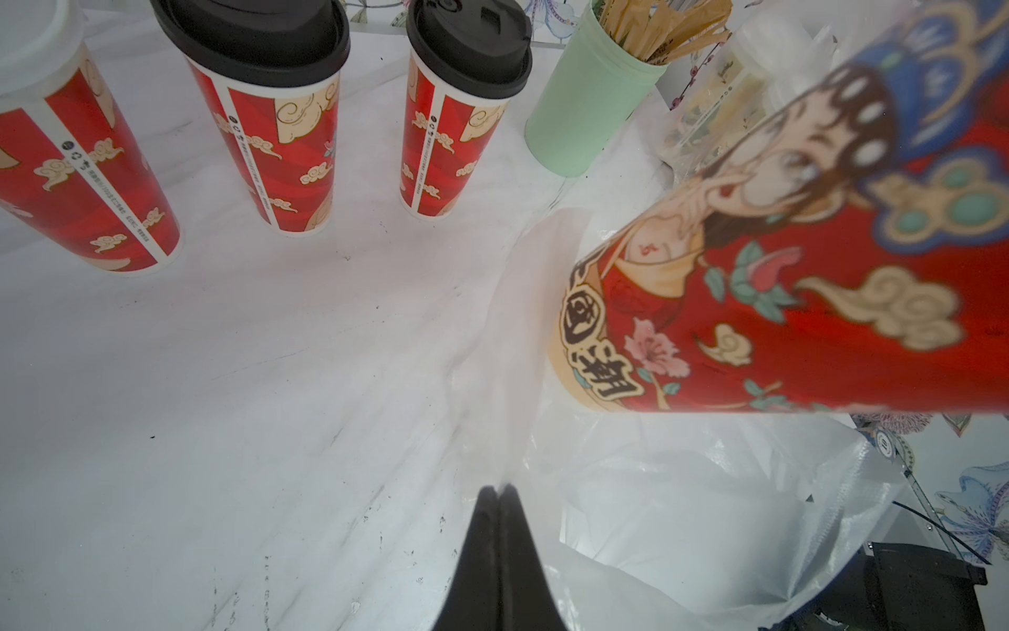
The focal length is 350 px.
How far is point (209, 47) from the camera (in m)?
0.166
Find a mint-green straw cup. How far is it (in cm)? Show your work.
Position in the image: (600, 82)
Edges: (533, 154), (620, 46)
Size in the image = sqrt((620 - 533)^2 + (154 - 46)^2) = 139 px
Real size ≈ 14.4 cm
Distance from the camera = focal length * real size / size in the image = 350 * 14.4 / 139 = 36.3 cm
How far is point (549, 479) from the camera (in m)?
0.329
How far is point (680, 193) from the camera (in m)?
0.123
